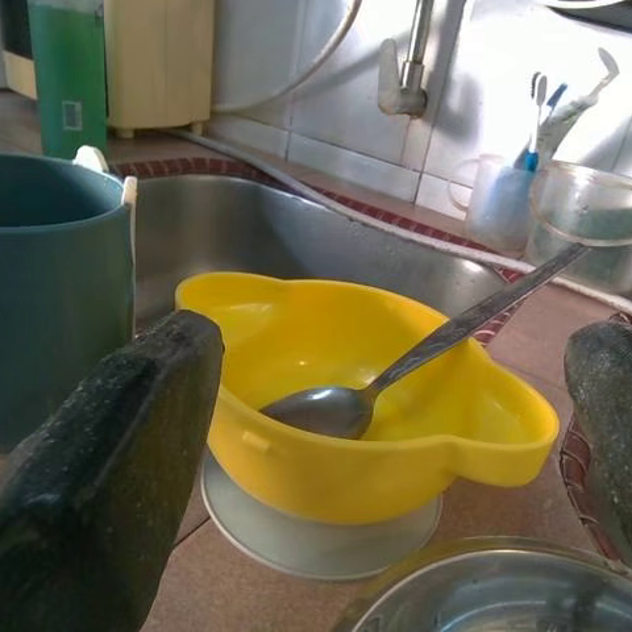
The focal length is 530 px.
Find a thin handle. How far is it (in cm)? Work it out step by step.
Position in the image: (475, 316)
Endpoints: (371, 382), (587, 248)
Apparent span = sqrt((587 - 371)^2 + (382 - 248)^2) = 254 px
Physical span: about 10.9 cm
Depth = focal length * physical span / apparent span = 530 * 10.9 / 254 = 22.7 cm
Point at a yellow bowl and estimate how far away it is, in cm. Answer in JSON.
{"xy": [460, 418], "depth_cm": 20.6}
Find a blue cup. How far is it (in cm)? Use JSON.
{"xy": [33, 231], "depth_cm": 15.1}
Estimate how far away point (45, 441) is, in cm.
6.0
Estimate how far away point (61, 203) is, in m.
0.212
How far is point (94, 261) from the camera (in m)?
0.169
